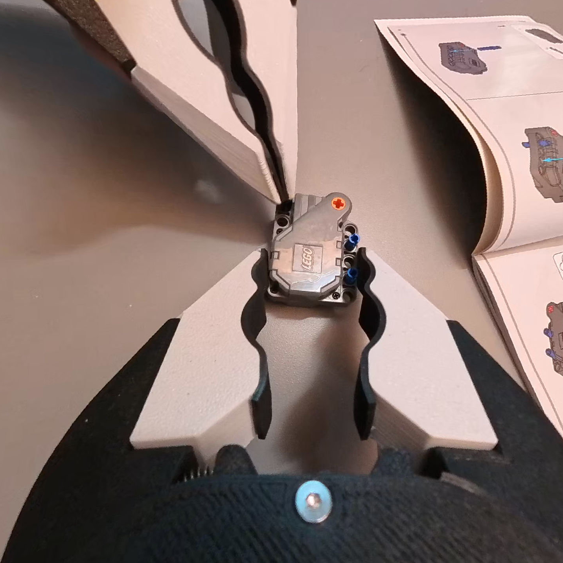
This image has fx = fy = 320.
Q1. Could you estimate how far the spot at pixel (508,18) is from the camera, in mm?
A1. Roughly 215 millimetres

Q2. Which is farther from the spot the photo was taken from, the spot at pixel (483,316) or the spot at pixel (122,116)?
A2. The spot at pixel (122,116)

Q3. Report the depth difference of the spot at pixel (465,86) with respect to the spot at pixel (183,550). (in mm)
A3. Roughly 117 millimetres

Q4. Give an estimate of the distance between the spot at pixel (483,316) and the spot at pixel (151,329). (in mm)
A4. Roughly 160 millimetres

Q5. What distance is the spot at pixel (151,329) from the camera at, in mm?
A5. Roughly 145 millimetres

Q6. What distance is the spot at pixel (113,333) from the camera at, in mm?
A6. Roughly 144 millimetres

